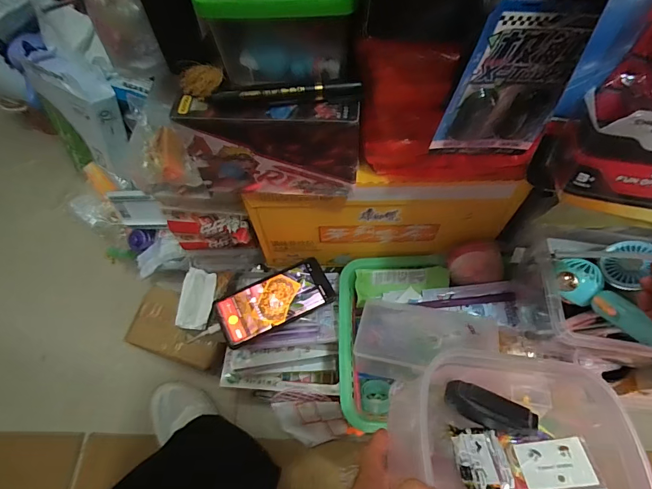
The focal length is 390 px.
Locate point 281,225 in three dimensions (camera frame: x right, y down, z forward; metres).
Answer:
(-0.058, -0.025, 0.505)

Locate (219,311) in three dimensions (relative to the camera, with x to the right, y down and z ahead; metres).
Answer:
(-0.148, 0.093, 0.535)

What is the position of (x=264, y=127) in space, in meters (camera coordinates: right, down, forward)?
(-0.054, -0.102, 0.336)

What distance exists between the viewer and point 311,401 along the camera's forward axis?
0.658 m

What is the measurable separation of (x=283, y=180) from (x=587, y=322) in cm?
38.6

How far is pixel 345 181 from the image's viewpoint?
0.390 metres

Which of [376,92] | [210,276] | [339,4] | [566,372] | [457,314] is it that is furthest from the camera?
[210,276]

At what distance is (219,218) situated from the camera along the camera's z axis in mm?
538

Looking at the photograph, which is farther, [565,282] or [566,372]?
[565,282]

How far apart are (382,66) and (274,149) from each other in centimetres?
11.9

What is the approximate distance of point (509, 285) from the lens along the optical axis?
551mm

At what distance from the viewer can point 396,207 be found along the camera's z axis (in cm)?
47.8

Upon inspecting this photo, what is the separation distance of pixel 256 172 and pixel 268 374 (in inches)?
15.82

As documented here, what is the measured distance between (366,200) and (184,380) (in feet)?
1.584

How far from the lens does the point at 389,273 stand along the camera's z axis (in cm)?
56.7

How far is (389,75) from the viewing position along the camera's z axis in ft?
0.996

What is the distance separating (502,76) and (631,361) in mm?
467

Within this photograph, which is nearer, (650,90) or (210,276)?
(650,90)

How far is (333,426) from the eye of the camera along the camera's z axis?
668 millimetres

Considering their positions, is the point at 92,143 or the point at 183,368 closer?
the point at 183,368

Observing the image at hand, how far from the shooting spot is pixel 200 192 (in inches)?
18.00

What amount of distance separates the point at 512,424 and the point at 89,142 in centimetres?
90.6

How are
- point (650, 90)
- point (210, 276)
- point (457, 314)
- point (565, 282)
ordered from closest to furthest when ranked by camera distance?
1. point (650, 90)
2. point (565, 282)
3. point (457, 314)
4. point (210, 276)
